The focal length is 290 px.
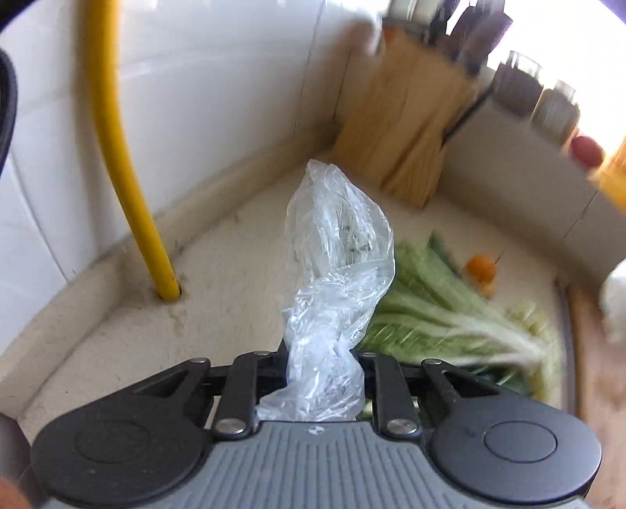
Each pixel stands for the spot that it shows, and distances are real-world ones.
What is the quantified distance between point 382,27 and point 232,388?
490 mm

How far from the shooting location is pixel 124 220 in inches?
7.24

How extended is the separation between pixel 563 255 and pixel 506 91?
28.7cm

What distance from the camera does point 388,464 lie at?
48 millimetres

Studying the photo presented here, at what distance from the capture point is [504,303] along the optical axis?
0.936ft

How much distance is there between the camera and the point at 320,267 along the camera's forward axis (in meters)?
0.133

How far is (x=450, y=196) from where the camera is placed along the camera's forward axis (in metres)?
0.422

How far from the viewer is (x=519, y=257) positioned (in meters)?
0.363

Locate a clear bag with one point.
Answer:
[337, 251]

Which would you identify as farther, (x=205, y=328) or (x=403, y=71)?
(x=403, y=71)

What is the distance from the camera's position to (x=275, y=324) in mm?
216

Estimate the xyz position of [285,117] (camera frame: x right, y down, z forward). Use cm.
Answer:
(-3.6, -18.9, 31.8)

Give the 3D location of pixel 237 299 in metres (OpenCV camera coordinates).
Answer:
(-0.061, 0.021, 0.223)

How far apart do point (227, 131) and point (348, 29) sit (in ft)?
0.856

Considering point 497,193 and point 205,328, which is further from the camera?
point 497,193

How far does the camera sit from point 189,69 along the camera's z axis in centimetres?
16.0

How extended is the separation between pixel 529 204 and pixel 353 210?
396 mm

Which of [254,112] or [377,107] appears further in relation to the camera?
[377,107]
